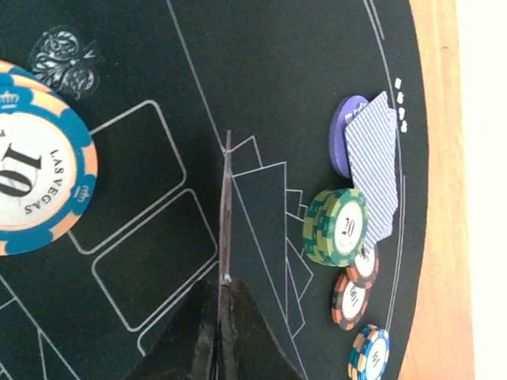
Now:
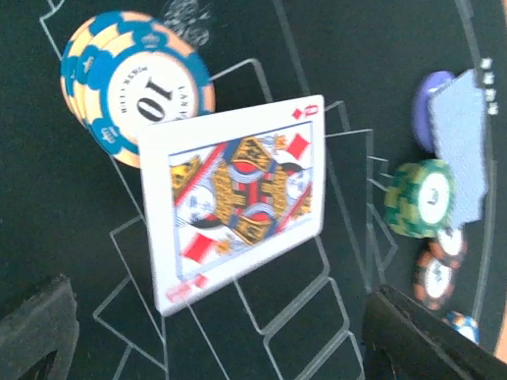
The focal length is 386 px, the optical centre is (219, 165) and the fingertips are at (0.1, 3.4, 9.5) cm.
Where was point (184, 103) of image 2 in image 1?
[59, 170]
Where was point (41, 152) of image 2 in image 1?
out of view
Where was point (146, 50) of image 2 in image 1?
[2, 112]
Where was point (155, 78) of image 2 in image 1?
[17, 144]
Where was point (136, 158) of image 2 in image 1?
out of view
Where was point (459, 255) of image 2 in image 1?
[372, 274]
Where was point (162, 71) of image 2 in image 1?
[26, 134]
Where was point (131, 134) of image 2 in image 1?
out of view
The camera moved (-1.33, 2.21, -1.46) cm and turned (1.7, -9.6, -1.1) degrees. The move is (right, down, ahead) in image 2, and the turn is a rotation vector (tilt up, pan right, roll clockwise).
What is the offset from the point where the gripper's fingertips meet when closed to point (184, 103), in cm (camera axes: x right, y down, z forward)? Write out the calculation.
Same point in image 1: (59, 170)
Lens distortion: small
Corrected for the turn = (59, 170) rotated by (-1.7, 9.6, 1.1) degrees = (130, 179)
Parallax in y = 179 - 103 = 76 px
Pixels from centre = 179 - 165 = 14 px
Depth = (focal length * move down - pixels from centre * move ahead) / parallax = (386 * 2.21 - 14 * (-1.46)) / 76 = (853.06 - (-20.44)) / 76 = 873.5 / 76 = 11.5 cm
Right of the camera = (x - centre x) * depth / focal length = (184 - 219) * 11.5 / 386 = -1.0 cm
Down from the camera = (y - centre y) * depth / focal length = (103 - 165) * 11.5 / 386 = -1.8 cm
From the fingertips = (right, down, depth) - fingertips = (-1.0, -1.8, 11.5) - (0.1, 3.4, 9.5) = (-1.1, -5.2, 2.0) cm
Is that point where the fingertips would close? no
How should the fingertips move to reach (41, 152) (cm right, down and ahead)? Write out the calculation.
Same point in image 1: out of view, so can't triangulate
Depth ~ 10.8 cm
Right of the camera = (x - centre x) * depth / focal length = (41 - 219) * 10.8 / 386 = -5.0 cm
Down from the camera = (y - centre y) * depth / focal length = (152 - 165) * 10.8 / 386 = -0.4 cm
From the fingertips = (right, down, depth) - fingertips = (-5.0, -0.4, 10.8) - (0.1, 3.4, 9.5) = (-5.1, -3.8, 1.3) cm
Is that point where the fingertips would close? no
